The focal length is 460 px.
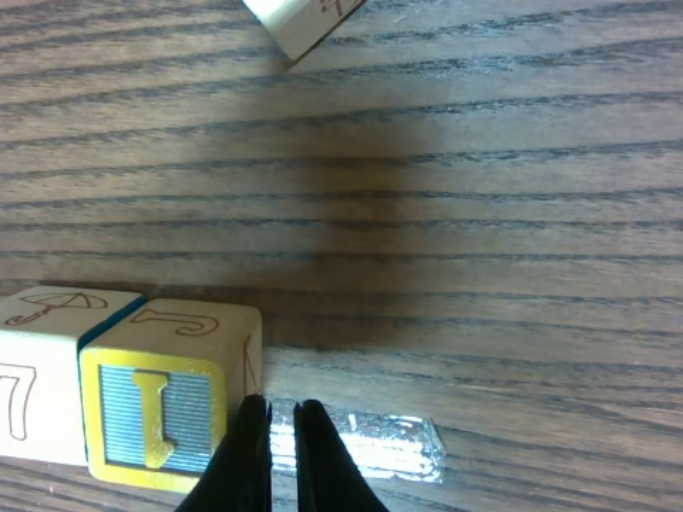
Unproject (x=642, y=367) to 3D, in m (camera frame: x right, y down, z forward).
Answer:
(0.068, 0.025, 0.111)

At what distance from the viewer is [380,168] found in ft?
0.341

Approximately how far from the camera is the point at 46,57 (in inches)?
4.00

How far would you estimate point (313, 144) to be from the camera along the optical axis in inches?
4.07

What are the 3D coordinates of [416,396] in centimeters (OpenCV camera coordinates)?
(1.8, 3.4, 11.6)

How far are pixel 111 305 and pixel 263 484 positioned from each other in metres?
0.062

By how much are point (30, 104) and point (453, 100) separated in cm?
9.9

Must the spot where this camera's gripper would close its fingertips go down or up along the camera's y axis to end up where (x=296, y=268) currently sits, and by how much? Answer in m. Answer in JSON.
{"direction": "up", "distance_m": 0.032}

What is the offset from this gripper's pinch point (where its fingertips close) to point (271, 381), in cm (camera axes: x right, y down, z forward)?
(-0.9, -0.2, 2.2)

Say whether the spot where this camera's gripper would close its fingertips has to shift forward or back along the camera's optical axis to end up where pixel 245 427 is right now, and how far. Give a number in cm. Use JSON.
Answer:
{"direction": "back", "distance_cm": 2.0}

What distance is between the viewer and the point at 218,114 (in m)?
0.103

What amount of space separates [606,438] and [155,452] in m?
0.103

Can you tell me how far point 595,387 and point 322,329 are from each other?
6.5 cm

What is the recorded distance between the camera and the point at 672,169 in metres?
0.101

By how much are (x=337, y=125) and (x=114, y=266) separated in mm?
66

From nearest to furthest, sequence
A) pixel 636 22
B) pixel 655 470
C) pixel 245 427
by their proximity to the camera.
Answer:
pixel 245 427 → pixel 636 22 → pixel 655 470

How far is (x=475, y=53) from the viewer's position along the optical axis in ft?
0.321

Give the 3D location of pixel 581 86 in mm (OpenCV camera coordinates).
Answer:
(49, -35, 98)

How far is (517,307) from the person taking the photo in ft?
0.359

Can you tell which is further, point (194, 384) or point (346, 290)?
point (346, 290)

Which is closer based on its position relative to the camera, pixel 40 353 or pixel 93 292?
pixel 40 353

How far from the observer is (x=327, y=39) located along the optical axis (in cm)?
9.8

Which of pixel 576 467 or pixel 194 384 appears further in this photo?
pixel 576 467

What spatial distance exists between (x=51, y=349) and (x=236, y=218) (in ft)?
0.156

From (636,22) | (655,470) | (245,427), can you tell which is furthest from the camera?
(655,470)

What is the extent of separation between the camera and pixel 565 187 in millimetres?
103

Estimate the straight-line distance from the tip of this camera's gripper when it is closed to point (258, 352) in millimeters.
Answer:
21
